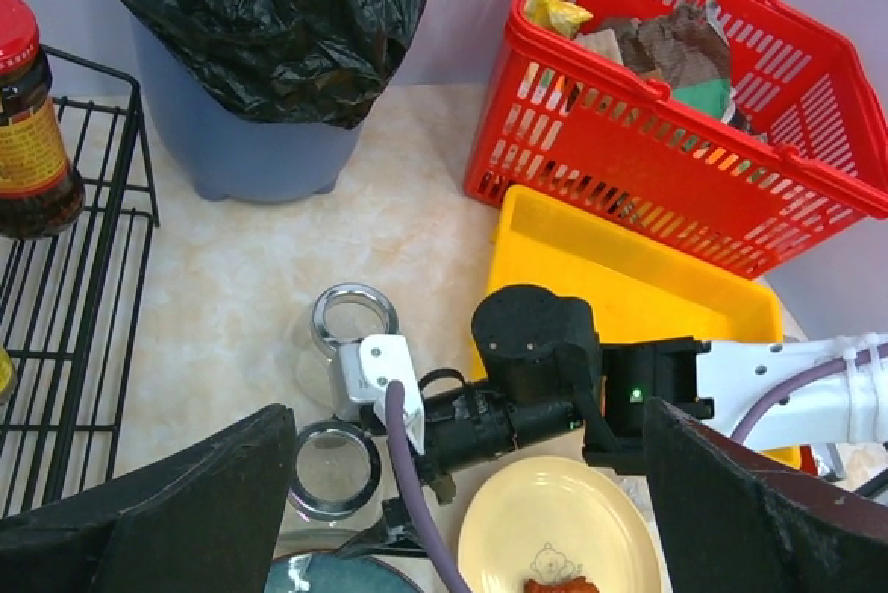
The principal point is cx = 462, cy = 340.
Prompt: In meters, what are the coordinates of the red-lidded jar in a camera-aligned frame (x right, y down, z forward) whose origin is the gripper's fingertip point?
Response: [-0.248, -0.109, 0.182]

